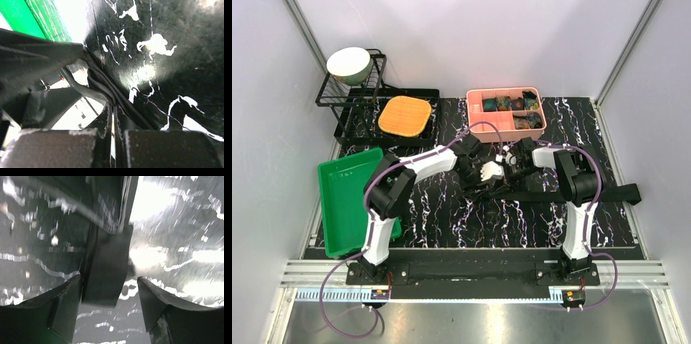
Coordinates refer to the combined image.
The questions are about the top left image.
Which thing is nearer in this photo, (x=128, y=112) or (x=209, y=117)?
(x=209, y=117)

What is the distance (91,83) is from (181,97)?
10.4 cm

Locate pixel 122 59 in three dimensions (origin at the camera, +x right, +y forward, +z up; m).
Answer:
(0.007, 0.097, 0.017)

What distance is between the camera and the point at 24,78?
11.3 cm

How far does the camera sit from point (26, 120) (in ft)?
0.543

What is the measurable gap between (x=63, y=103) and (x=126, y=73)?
109 mm

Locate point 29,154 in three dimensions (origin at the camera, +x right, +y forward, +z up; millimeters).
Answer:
(-18, 31, -15)

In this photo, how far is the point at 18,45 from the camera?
0.417 ft

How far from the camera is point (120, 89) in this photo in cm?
13.1

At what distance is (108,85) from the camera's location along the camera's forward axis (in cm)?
14.0

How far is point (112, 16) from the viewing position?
0.080 m

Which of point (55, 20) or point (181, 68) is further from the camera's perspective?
point (55, 20)

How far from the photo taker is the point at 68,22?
0.153 meters

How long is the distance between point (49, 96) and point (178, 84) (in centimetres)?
16.6

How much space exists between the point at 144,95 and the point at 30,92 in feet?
0.526

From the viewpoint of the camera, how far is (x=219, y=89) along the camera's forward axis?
0.160ft

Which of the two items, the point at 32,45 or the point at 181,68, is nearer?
the point at 181,68
